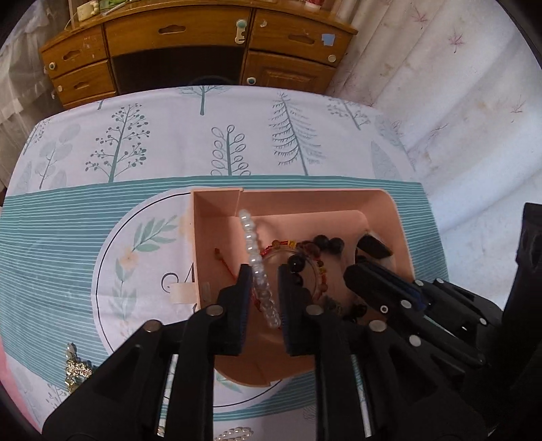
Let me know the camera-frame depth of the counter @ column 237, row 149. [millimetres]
It's about 213 millimetres away.

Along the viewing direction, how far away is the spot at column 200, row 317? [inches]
2.9 inches, roughly.

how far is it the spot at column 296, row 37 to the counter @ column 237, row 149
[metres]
Approximately 0.585 metres.

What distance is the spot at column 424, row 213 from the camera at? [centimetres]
The camera is 24.4 centimetres from the spot at column 424, row 213.

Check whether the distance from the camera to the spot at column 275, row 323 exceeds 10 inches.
no

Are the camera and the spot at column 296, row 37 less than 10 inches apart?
no

